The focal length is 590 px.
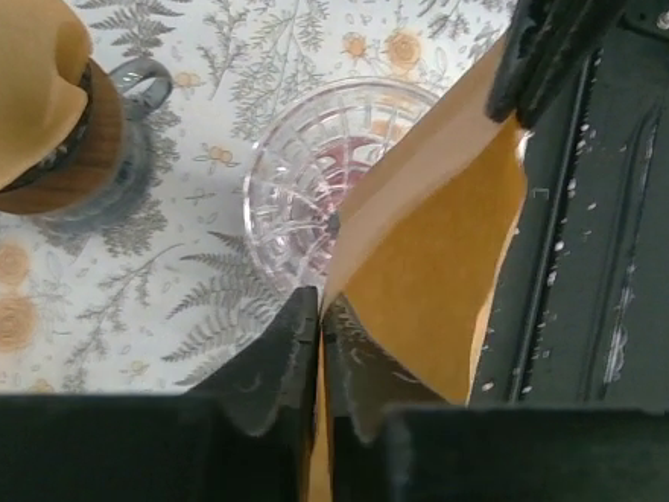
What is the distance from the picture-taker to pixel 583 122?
0.480 m

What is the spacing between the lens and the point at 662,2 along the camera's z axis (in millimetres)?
486

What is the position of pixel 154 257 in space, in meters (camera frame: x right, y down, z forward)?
(-0.130, 0.005, 0.426)

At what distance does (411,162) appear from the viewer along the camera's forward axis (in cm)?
15.1

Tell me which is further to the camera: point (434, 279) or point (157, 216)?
point (157, 216)

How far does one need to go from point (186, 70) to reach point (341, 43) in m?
0.121

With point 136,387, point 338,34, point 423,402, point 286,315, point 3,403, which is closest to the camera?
point 3,403

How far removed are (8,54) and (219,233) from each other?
0.188 metres

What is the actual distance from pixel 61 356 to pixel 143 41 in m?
0.237

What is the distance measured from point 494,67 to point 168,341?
34.7 centimetres

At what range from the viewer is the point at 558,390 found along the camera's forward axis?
0.461 meters

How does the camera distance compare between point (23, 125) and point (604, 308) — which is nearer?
point (23, 125)

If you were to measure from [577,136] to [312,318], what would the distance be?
42.5 cm

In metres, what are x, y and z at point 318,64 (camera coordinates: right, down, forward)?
(-0.012, -0.144, 0.452)

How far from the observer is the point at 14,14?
0.269m

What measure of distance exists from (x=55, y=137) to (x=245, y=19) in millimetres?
235

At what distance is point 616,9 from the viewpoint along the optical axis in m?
0.099

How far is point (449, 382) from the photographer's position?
0.461 feet

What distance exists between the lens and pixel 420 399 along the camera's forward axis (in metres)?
0.082

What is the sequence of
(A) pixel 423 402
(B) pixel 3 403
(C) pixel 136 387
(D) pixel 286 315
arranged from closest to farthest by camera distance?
(B) pixel 3 403 → (A) pixel 423 402 → (D) pixel 286 315 → (C) pixel 136 387

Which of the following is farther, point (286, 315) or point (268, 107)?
point (268, 107)

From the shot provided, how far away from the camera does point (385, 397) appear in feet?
0.269

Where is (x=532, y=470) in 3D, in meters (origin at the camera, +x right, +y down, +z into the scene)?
(0.011, 0.012, 0.032)
